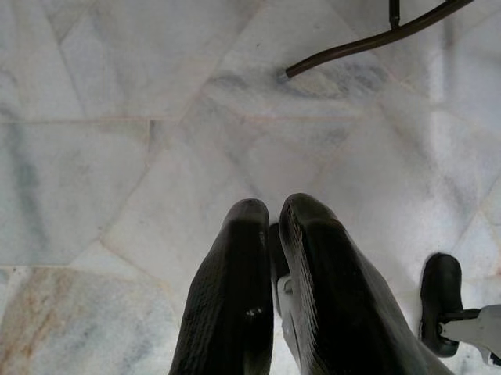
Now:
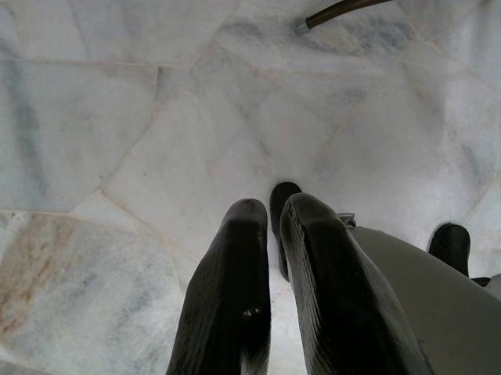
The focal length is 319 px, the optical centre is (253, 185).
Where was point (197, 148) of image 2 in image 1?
[191, 195]
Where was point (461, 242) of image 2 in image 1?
[452, 271]
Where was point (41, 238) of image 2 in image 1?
[42, 292]
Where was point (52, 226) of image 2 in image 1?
[52, 279]
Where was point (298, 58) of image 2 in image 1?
[281, 105]
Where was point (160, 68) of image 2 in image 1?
[152, 121]
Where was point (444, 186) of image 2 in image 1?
[430, 216]
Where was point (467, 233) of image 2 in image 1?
[457, 261]
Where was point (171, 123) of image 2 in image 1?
[165, 172]
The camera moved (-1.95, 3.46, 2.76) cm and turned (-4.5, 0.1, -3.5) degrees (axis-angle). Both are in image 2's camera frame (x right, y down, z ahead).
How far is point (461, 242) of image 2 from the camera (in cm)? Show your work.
Match in image 1: (452, 271)
Lens distortion: small
With the camera's turn undone = (452, 271) rotated by (4.5, -0.1, 3.5) degrees = (443, 256)
Parallax in x = 443 - 461 = -18 px
Pixels from centre = 443 - 253 = 190 px
Depth = (focal length * move right - pixels from centre * move ahead) / parallax = (319 * (-1.95) - 190 * 2.76) / (-18) = (-622.05 - 524.4) / (-18) = -1146.45 / (-18) = 63.7 cm
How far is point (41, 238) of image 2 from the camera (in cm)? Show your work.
Match in image 1: (42, 292)
Lens distortion: small
With the camera's turn undone = (42, 292) rotated by (4.5, -0.1, 3.5) degrees = (40, 252)
Parallax in y = 252 - 238 = 14 px
Pixels from centre = 252 - 185 = 67 px
Depth = (focal length * move down - pixels from centre * move ahead) / parallax = (319 * 3.46 - 67 * 2.76) / 14 = (1103.74 - 184.92) / 14 = 918.82 / 14 = 65.6 cm
